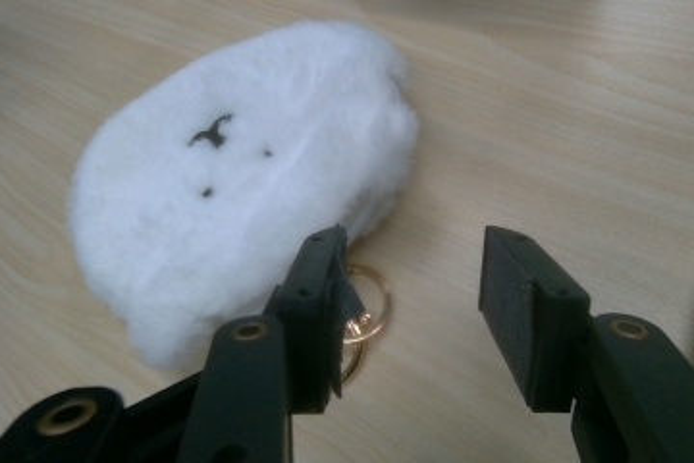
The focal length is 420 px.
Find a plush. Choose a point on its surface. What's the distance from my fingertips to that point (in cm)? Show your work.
Where the fingertips would meet: at (410, 256), depth: about 11.2 cm
Plush: at (253, 155), depth: about 14.9 cm
Forward = object depth - fingertip depth = 14.9 - 11.2 = 3.7 cm
Right of the fingertips: about -5.3 cm
Down from the fingertips: about -3.4 cm
Total distance = sqrt(forward^2 + right^2 + down^2) = sqrt(3.7^2 + (-5.3)^2 + (-3.4)^2) = 7.3 cm
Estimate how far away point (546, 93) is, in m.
0.16
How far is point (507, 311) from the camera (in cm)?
8.7
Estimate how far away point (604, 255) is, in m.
0.14
